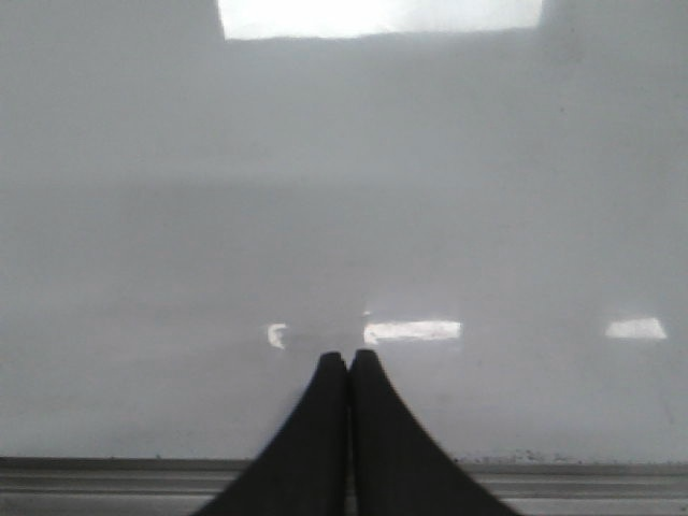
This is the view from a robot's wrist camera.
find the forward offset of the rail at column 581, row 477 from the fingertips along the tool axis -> About 0.7 inches, forward only.
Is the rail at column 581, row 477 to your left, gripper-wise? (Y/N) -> N
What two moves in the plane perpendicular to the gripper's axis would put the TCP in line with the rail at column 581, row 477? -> You'd move 2.5 inches to the right and 1.6 inches down.
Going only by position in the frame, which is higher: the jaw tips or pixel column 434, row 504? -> In the frame, the jaw tips appear higher than pixel column 434, row 504.
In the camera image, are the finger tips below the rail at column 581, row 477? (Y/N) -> N.
